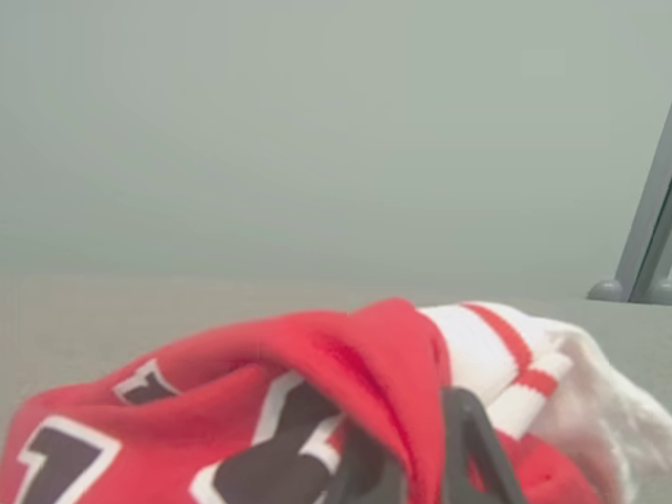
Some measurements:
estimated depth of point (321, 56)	65.2 centimeters.
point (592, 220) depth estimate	72.0 centimeters.
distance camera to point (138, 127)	68.2 centimeters.
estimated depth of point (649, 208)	71.6 centimeters.
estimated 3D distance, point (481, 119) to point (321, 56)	16.3 centimeters.
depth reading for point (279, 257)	74.0 centimeters.
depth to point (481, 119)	67.4 centimeters.
